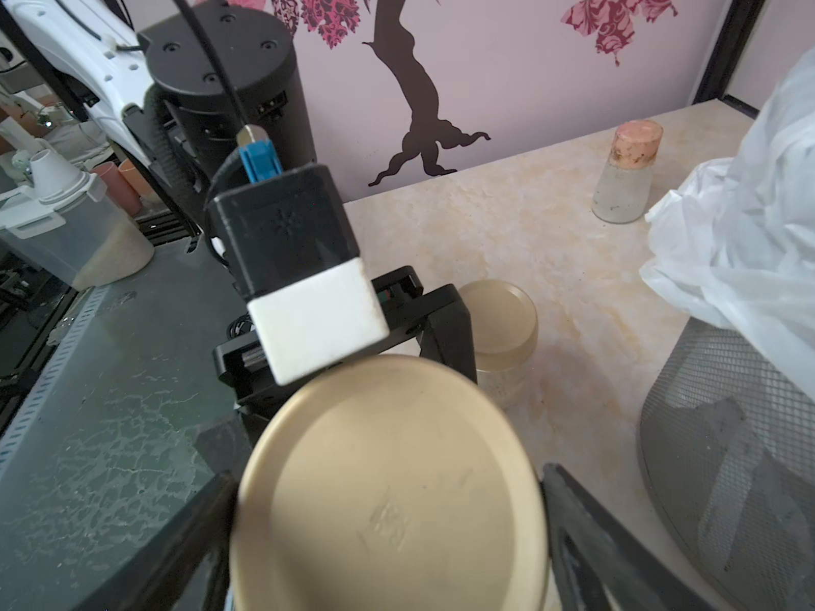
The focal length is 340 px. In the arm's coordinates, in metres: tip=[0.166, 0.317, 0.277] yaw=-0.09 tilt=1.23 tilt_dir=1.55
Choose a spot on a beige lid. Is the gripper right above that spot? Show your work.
Beige lid: pixel (391, 505)
Spot straight below the gripper: (394, 489)
Error right in the picture ≈ 0.000 m
Error up in the picture ≈ -0.005 m
Picture right, in the arm's axes = (cos(yaw), sin(yaw)) = (cos(-0.09), sin(-0.09)) = (0.996, -0.090)
Picture up, in the arm's axes = (-sin(yaw), cos(yaw)) = (0.090, 0.996)
Move = error right * picture right + error up * picture up = 0.000 * (0.996, -0.090) + (-0.005) * (0.090, 0.996) = (0.000, -0.005) m
Goal = tip + move = (0.166, 0.317) + (0.000, -0.005) = (0.166, 0.312) m
Distance to move = sqrt(0.000^2 + (-0.005)^2) = 0.005 m
Lined up (within 0.02 m)? 0.005 < 0.02, so yes
